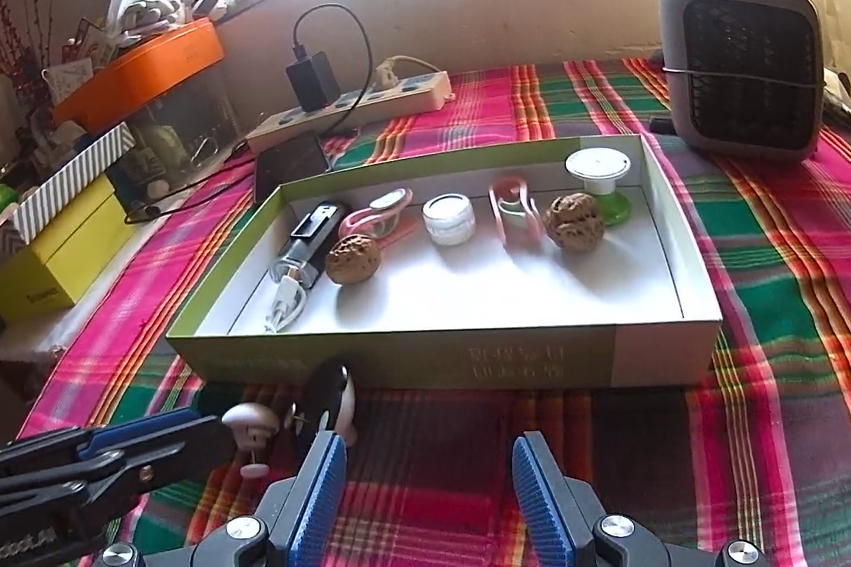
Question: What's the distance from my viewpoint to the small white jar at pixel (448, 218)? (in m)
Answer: 0.228 m.

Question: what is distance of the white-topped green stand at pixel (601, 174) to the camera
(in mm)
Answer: 195 mm.

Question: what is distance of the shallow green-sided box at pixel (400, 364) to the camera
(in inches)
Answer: 6.5 in.

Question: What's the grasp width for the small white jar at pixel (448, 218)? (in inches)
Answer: 1.1 in.

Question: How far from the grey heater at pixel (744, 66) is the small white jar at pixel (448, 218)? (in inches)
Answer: 8.6 in.

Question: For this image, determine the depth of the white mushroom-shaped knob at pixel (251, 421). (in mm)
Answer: 164 mm.

